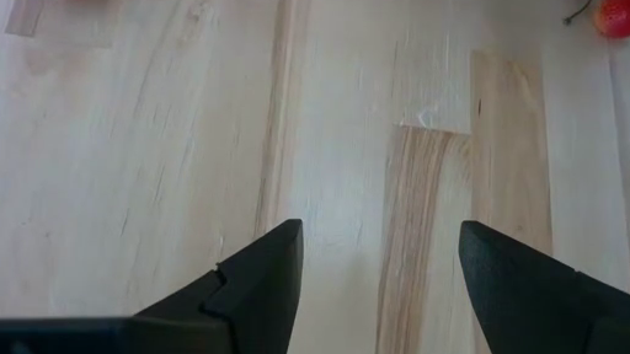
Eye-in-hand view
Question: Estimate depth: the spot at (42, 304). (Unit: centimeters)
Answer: 16.2

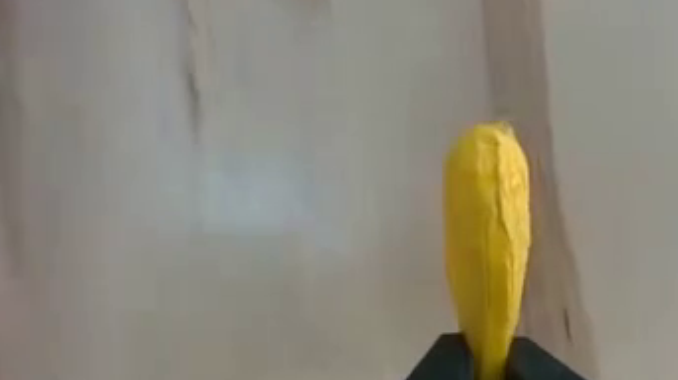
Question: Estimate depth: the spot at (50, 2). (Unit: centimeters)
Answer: 14.5

